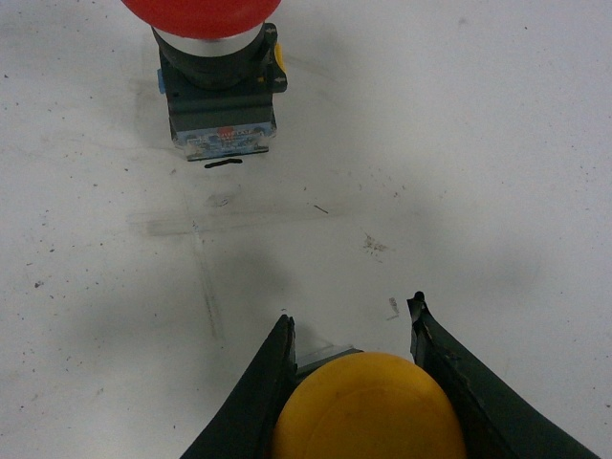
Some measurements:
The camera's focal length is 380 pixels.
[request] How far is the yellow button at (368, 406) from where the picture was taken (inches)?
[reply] The depth is 2.6 in.
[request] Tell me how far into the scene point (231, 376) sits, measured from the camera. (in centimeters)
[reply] Its depth is about 13.2 cm.
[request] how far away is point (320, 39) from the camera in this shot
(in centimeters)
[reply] About 16.7 cm from the camera.
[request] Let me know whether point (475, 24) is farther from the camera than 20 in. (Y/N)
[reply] N.
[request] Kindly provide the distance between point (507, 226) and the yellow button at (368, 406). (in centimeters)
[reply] approx 12.5 cm
